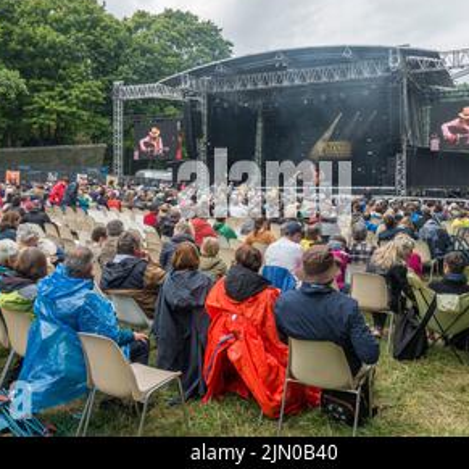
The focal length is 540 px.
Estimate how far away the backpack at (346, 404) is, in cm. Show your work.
Endpoints: (320, 407), (377, 407)
Physical size ≈ 34.3 cm
Size in the image = 377 - 320 = 57 px
Depth = focal length × physical size / size in the image = 540 × 34.3 / 57 = 324.9 cm
